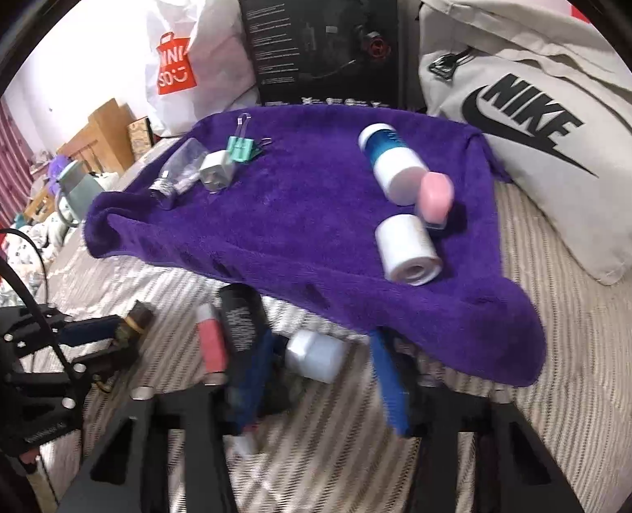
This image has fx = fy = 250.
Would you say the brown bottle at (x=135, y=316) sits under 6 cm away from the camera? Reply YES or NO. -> NO.
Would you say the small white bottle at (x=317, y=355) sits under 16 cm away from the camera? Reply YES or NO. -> YES.
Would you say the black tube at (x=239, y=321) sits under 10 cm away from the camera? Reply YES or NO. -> NO.
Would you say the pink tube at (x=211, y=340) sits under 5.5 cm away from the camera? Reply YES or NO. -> NO.
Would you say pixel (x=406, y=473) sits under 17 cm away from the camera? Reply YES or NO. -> YES.
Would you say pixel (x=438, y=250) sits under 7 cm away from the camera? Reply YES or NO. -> NO.
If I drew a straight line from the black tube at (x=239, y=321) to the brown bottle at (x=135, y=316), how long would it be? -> 8.9 cm.
